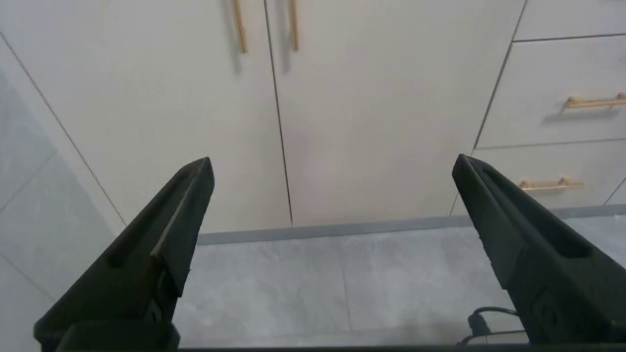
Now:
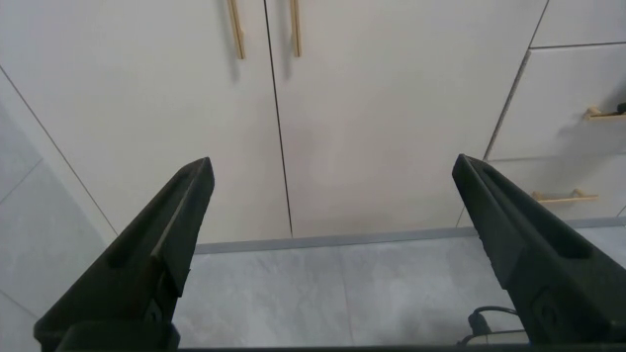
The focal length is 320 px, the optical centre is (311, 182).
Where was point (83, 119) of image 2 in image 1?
[95, 111]
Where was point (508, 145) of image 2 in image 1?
[497, 135]
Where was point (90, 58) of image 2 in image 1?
[103, 54]
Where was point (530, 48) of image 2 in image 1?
[513, 42]
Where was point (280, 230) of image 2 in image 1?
[281, 220]
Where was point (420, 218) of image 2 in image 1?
[415, 206]
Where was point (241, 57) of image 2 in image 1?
[243, 51]
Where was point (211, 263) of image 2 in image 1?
[214, 252]
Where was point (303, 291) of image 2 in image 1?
[303, 278]
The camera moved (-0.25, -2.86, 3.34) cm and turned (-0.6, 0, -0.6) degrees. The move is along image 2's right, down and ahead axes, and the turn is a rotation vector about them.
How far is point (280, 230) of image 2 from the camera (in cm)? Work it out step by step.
Match in image 1: (281, 220)
Lens distortion: small
Corrected for the turn = (281, 220) rotated by (0.6, 0, 0.6) degrees = (281, 216)
Disparity in y = 216 − 230 = -14 px
Pixels from centre = 216 − 182 = 34 px
Depth = (focal length × move down − pixels from centre × move ahead) ÷ disparity = (320 × (-2.86) − 34 × 3.34) ÷ (-14) = (-915.2 − 113.56) ÷ (-14) = -1028.76 ÷ (-14) = 73.5 cm
